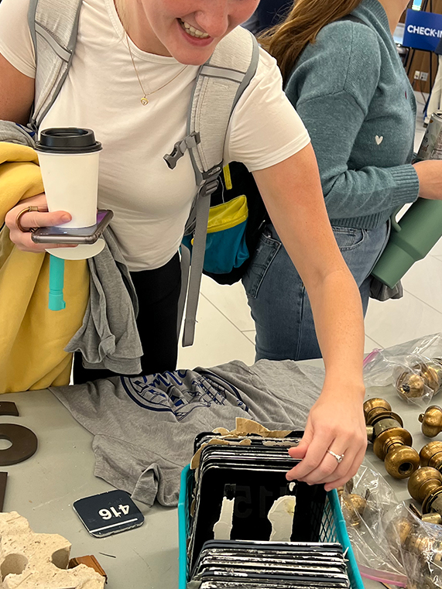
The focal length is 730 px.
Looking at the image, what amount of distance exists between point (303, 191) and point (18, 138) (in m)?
0.49

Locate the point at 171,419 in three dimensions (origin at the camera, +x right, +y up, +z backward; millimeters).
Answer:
(-97, -248, -1448)

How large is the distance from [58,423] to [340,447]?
0.62 m

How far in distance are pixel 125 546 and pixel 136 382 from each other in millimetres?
459

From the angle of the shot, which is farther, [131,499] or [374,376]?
[374,376]

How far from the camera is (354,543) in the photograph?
46.4 inches

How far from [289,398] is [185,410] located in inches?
9.8

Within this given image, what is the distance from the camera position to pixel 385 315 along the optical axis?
4.25m

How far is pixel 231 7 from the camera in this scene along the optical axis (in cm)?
107

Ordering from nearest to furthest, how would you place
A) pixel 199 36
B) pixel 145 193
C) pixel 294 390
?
pixel 199 36, pixel 145 193, pixel 294 390

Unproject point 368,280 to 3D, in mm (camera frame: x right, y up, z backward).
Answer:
(426, 40, -2071)

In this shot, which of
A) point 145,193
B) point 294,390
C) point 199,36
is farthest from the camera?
point 294,390

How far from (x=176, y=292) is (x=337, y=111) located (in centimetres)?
55

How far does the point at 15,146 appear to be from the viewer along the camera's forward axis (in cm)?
121

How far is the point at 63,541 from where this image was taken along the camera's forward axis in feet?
3.38

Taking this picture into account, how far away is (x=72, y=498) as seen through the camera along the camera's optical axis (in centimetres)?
122

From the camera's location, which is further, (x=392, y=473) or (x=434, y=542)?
(x=392, y=473)

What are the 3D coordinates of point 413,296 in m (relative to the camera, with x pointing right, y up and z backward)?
(1.24, -0.02, -4.59)

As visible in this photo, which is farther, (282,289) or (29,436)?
(282,289)

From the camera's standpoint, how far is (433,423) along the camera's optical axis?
148 centimetres

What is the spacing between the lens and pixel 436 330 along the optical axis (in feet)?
13.4

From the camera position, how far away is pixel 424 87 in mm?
11911

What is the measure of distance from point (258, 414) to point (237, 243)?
0.46 metres
